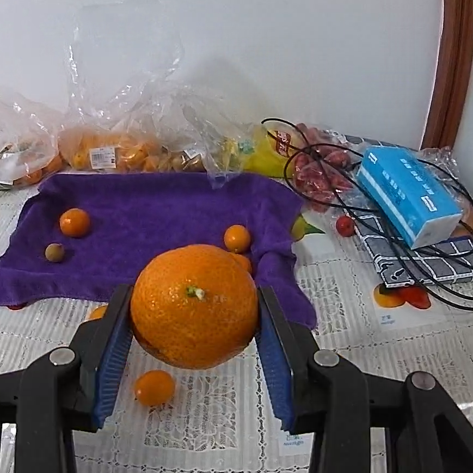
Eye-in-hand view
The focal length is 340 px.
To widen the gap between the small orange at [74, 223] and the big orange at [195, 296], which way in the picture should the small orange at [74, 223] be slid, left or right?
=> left
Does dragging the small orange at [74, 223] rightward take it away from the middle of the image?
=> no
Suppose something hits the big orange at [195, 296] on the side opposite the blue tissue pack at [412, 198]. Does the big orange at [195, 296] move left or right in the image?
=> right
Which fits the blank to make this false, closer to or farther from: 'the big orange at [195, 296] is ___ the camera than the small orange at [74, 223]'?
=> farther from
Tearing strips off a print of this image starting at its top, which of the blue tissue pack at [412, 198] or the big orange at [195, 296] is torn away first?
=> the blue tissue pack
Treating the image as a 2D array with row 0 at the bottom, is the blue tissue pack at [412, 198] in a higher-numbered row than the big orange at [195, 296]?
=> yes
